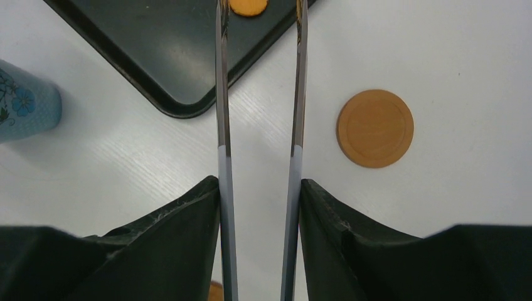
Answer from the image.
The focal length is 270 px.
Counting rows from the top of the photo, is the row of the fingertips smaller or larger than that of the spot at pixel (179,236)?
Smaller.
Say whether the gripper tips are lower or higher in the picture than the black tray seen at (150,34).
Lower.
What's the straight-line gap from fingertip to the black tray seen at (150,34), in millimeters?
232 mm.
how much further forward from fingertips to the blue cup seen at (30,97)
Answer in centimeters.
10.0 cm.
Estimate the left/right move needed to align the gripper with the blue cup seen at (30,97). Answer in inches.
Left by 7.9 in.
